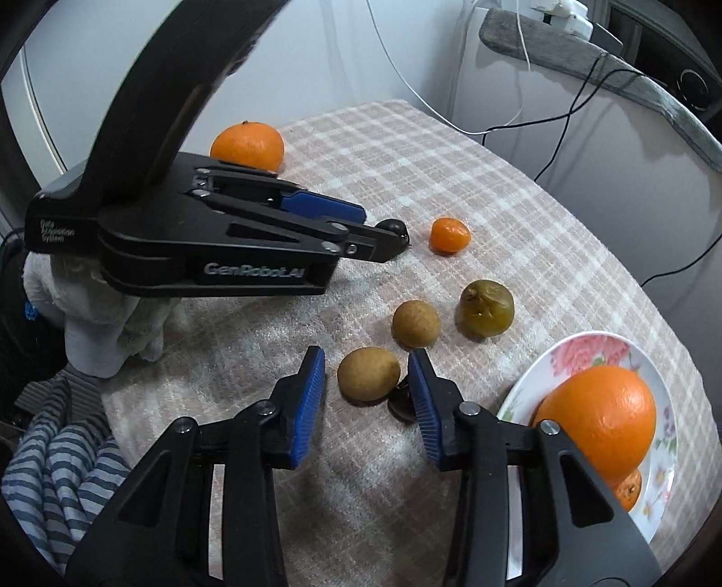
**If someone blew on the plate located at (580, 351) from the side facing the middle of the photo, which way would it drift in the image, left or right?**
right

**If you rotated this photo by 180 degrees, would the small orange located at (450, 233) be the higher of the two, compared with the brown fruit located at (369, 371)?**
no

